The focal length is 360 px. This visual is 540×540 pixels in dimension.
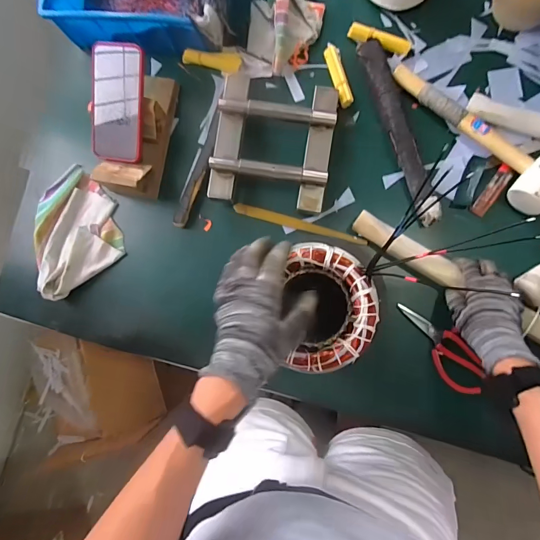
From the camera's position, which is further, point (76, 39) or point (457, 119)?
point (76, 39)

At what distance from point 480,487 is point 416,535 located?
44.68 inches

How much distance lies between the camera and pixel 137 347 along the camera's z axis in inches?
24.11

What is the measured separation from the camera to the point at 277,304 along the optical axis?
1.147ft

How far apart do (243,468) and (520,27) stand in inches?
28.81

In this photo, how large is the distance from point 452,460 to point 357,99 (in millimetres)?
1321

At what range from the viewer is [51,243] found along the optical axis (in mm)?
603

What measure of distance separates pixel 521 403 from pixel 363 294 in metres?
0.19

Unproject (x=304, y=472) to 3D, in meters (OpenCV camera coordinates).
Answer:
(0.040, 0.236, 0.424)

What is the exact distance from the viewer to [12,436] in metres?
1.31

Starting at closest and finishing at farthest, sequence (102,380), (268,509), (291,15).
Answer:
(268,509)
(291,15)
(102,380)

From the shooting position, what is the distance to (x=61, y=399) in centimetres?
106.4

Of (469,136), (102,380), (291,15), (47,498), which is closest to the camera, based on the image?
(469,136)

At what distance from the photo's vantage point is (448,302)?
0.50 metres

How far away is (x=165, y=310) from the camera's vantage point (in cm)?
60.5

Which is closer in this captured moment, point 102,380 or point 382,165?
point 382,165

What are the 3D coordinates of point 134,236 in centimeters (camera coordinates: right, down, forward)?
(-22.8, -5.6, 61.0)

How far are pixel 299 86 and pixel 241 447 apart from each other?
555mm

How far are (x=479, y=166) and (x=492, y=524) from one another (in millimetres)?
1265

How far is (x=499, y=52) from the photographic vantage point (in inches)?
21.64

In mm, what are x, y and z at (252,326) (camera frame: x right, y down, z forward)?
(-16, 51, 330)

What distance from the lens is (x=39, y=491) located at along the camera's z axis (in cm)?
125.1

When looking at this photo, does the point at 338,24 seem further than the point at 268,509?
Yes
